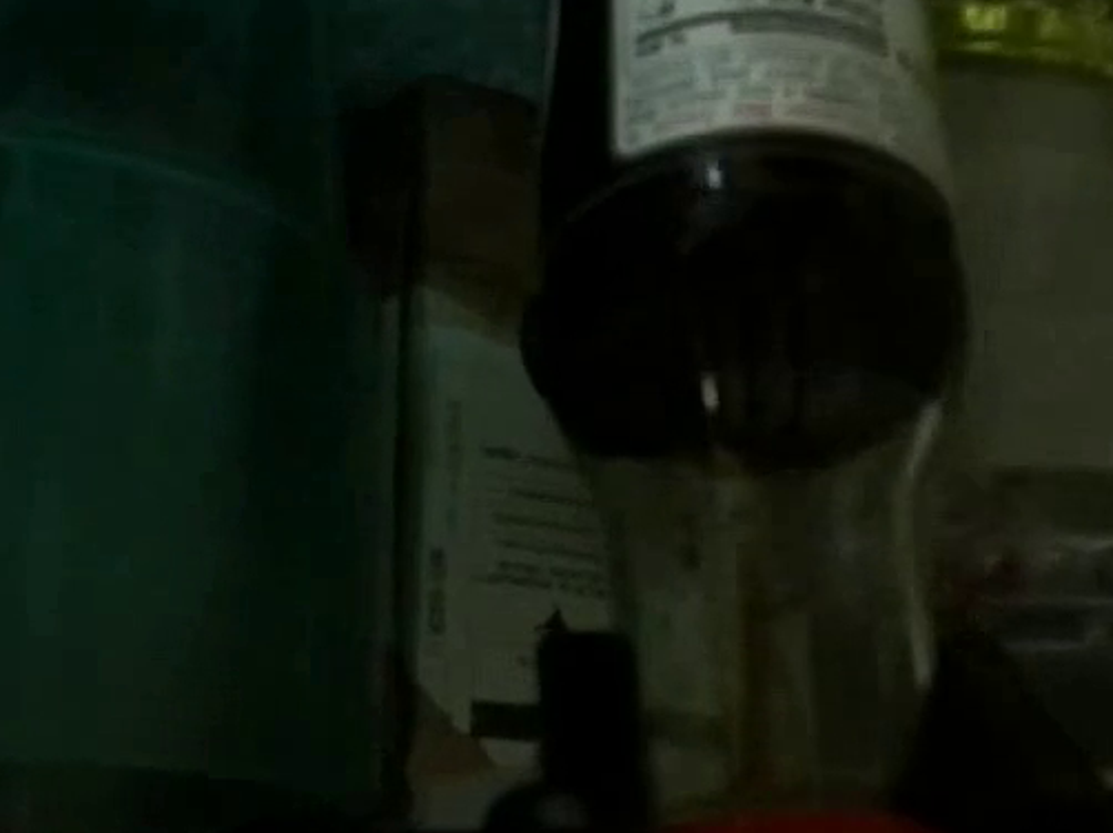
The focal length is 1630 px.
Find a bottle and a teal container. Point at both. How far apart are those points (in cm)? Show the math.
Bottle: at (743, 320), depth ~ 16.6 cm
Teal container: at (14, 490), depth ~ 14.7 cm
Offset across the image ~ 7.1 cm
Depth offset = 16.6 - 14.7 = 1.9 cm
Distance = sqrt(offset across the image**2 + depth offset**2) = sqrt(7.1**2 + 1.9**2) = 7.3 cm
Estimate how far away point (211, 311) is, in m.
0.162
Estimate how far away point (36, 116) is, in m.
0.158
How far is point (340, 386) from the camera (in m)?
0.179
